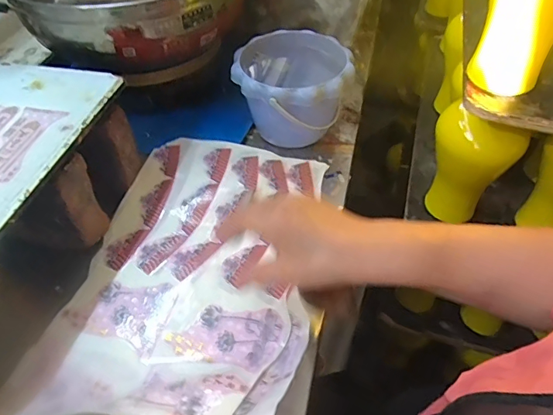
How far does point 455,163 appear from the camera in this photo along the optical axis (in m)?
0.536

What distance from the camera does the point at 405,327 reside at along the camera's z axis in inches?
31.07

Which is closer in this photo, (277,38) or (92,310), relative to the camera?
(92,310)

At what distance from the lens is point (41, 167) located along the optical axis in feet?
1.388

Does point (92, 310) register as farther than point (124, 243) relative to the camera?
No

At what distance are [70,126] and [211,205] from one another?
18.4 centimetres

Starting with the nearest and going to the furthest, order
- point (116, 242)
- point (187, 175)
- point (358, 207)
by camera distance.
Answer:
point (116, 242)
point (187, 175)
point (358, 207)

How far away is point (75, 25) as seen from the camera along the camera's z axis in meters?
0.523

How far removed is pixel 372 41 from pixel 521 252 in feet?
2.002

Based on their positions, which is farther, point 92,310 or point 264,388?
point 92,310

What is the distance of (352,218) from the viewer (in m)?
0.394

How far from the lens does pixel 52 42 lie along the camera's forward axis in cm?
56.1

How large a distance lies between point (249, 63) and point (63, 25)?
24.0 centimetres

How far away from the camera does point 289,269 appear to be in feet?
1.236

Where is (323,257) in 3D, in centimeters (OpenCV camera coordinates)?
(3.8, 4.1, 36.4)

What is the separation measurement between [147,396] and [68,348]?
0.434 ft

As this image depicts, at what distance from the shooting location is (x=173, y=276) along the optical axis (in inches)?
19.33

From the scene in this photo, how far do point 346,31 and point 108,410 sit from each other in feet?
2.285

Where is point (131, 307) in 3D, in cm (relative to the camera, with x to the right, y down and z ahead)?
(-15.2, 10.5, 46.5)

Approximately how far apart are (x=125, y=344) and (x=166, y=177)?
9.18 inches

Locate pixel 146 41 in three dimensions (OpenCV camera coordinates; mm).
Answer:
(-158, -203, 542)

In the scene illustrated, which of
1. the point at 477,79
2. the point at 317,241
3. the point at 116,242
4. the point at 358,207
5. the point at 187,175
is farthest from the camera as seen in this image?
the point at 358,207

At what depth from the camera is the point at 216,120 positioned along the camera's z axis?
0.726 m
